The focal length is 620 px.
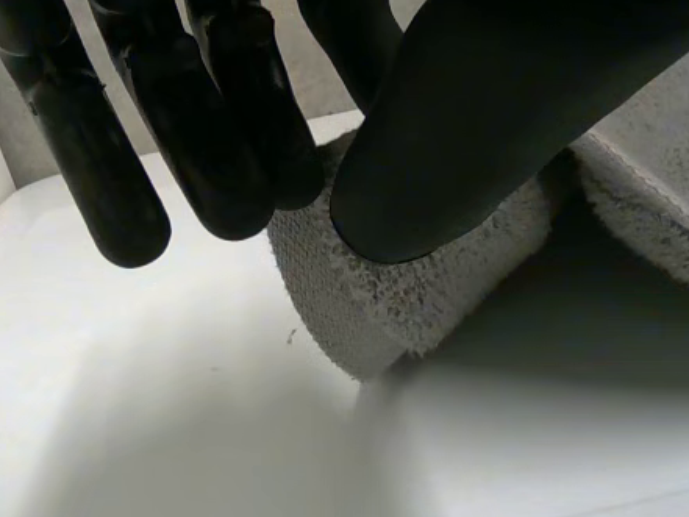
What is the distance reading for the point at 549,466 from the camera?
0.549 feet

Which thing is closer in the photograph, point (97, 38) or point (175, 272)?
point (175, 272)

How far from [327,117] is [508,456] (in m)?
0.505

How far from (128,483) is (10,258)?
0.277 meters

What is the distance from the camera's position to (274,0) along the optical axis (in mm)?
592

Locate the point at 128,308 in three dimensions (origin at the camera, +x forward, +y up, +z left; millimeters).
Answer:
(299, -25, 107)

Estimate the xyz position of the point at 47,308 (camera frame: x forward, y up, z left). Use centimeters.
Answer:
(31.7, -2.7, 15.8)

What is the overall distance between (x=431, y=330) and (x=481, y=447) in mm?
41

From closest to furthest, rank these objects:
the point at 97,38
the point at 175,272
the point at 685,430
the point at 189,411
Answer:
the point at 685,430
the point at 189,411
the point at 175,272
the point at 97,38

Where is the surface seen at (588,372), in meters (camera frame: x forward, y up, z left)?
(0.198, -0.036, -0.077)

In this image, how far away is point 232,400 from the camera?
8.52 inches

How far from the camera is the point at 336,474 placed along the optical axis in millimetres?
177

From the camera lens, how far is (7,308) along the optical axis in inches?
12.89

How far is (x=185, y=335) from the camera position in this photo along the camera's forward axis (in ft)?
0.868

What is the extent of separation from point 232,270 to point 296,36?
14.58 inches

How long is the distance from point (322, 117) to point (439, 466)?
0.507 m

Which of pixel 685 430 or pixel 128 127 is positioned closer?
pixel 685 430

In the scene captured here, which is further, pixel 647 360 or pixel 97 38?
pixel 97 38

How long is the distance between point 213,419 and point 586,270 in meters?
0.157

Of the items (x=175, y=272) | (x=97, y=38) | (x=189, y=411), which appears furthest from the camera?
(x=97, y=38)

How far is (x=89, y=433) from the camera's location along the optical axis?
0.213 metres

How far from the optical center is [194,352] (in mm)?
250

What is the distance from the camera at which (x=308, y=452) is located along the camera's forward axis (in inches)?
7.36
